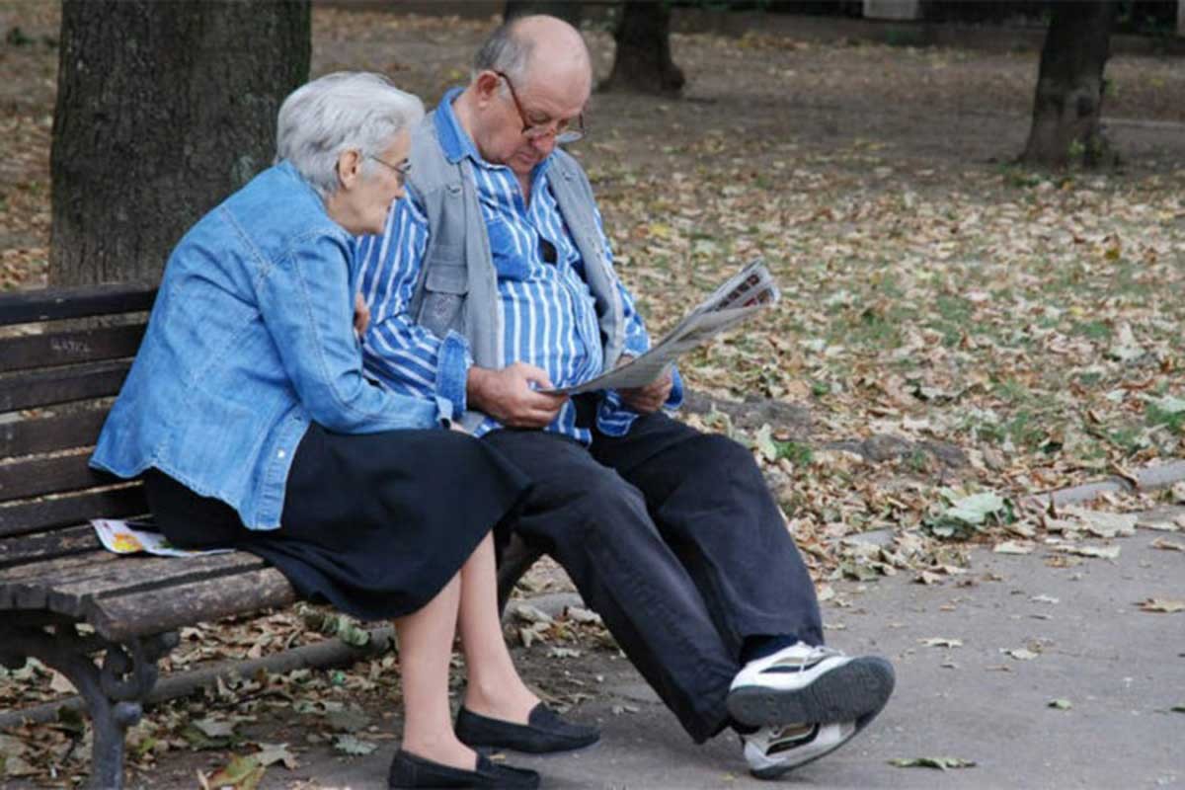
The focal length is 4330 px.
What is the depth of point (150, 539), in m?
8.367
